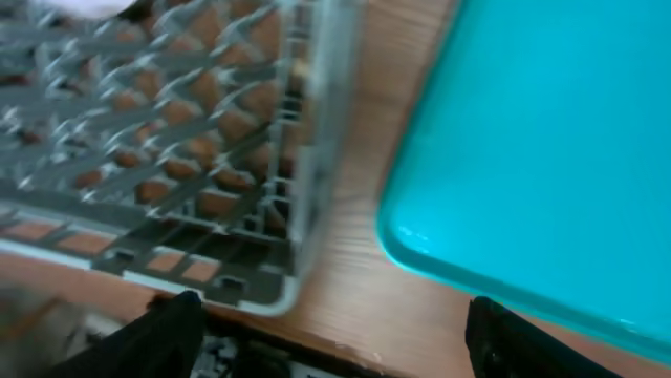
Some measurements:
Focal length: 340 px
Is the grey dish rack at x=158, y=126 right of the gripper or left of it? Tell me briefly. Confirmed: left.
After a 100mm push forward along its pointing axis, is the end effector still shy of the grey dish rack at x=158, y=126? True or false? true
